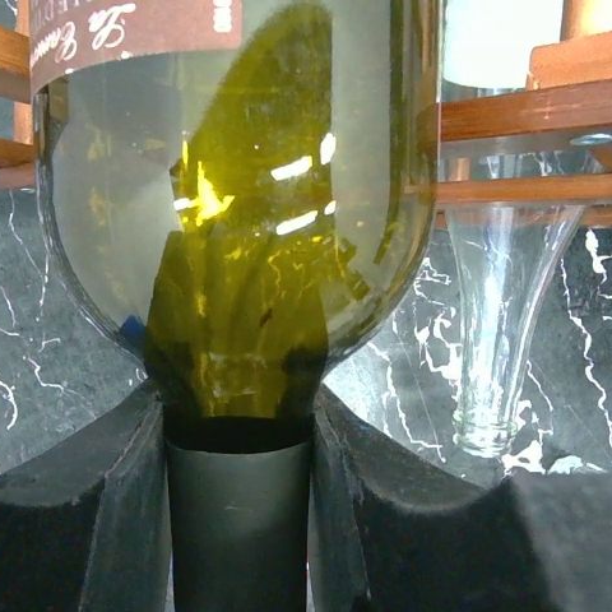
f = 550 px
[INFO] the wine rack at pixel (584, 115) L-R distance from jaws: Right 2.7in
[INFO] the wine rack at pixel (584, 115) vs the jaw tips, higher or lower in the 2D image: Higher
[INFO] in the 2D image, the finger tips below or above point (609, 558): Above
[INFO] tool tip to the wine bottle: 2.8in
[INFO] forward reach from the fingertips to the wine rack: 0.6in
